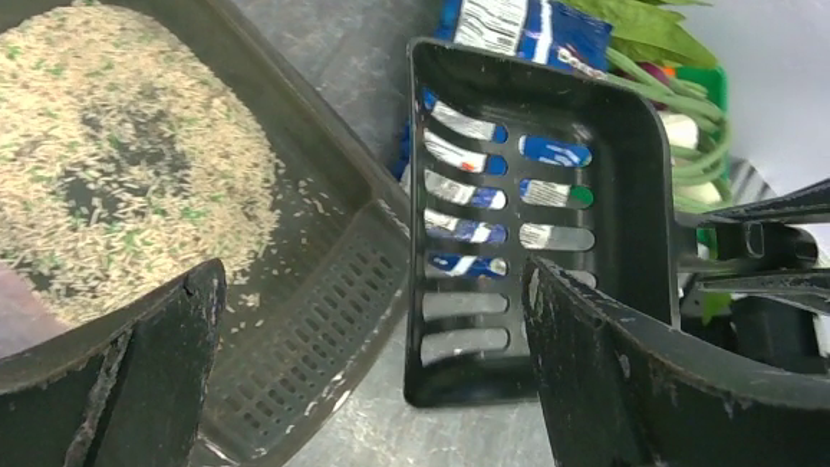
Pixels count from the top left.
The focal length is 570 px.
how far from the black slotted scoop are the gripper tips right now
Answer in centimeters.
9.6 centimeters away.

